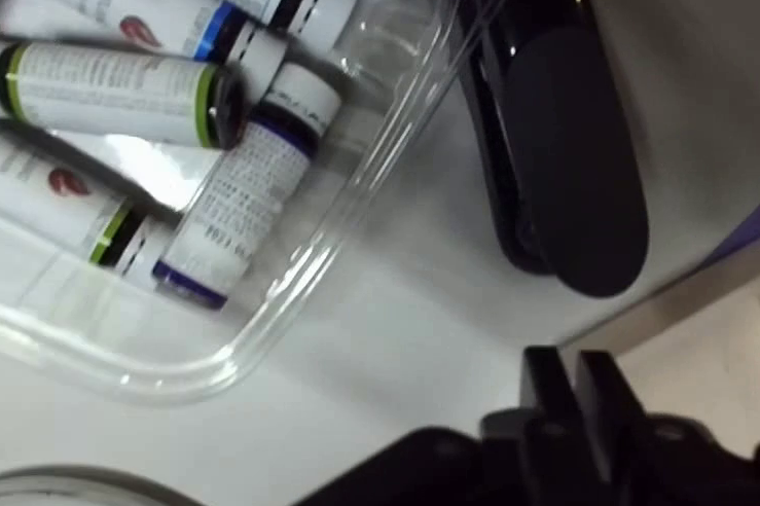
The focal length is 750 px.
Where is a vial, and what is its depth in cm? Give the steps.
Position in the image: (252, 181)
Endpoints: (184, 294), (316, 76)
Size in the image = √((316 − 184)² + (294 − 76)²) = 255 px
Physical size ≈ 7.7 cm
Distance from the camera = focal length × physical size / size in the image = 750 × 7.7 / 255 = 22.6 cm
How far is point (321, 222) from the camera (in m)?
0.26
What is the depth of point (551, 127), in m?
0.21
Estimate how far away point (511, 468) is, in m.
0.12
